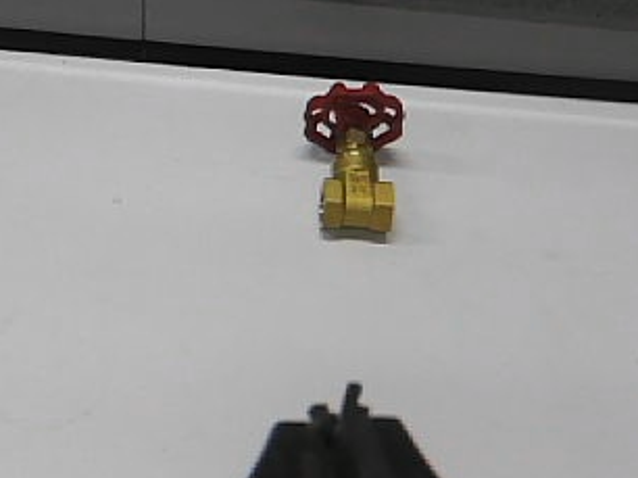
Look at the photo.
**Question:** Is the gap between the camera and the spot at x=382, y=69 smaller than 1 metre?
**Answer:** Yes.

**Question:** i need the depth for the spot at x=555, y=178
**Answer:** Around 54.5 centimetres.

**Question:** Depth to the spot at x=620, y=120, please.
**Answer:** About 58.9 centimetres from the camera.

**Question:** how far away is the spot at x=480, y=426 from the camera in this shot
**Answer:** I'd say 42.1 centimetres.

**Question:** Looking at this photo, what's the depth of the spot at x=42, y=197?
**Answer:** Roughly 49.4 centimetres from the viewpoint.

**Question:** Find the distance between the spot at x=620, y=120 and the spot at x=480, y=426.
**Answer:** Around 24.7 centimetres.

